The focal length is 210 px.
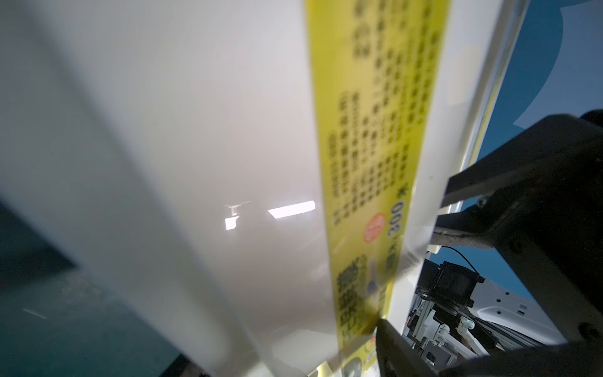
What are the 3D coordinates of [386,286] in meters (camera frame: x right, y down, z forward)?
(0.034, 0.030, 0.080)

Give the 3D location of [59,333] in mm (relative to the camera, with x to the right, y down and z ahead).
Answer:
(-110, 57, 97)

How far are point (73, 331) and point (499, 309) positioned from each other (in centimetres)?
51.9

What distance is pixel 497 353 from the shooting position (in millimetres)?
72

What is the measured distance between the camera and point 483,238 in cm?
10.6

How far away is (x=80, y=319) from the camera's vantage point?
0.101 metres

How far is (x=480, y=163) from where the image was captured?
88mm

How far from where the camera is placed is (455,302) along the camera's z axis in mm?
397

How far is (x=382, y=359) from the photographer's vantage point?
0.080 m

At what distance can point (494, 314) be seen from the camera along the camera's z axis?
35.1 cm

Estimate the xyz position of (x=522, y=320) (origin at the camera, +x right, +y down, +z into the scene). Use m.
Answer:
(0.353, 0.173, 0.329)

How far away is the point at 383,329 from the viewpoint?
0.084m

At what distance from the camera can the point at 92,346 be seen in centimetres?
10.8

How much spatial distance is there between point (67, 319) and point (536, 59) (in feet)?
2.527

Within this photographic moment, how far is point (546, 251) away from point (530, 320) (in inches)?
14.85

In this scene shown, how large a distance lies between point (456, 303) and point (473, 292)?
1.40 inches
